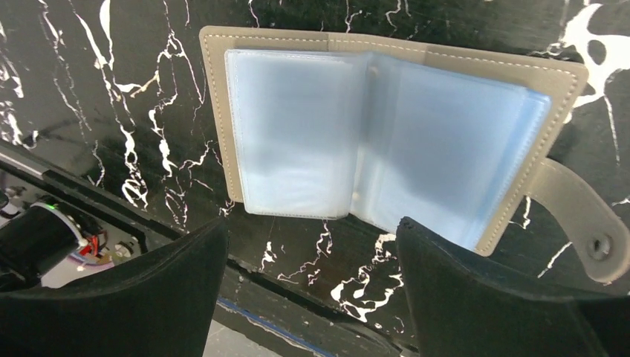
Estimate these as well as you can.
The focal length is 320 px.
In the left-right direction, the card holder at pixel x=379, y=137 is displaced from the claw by 3.3 centimeters right.
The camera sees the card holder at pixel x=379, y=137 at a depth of 15.6 centimeters.
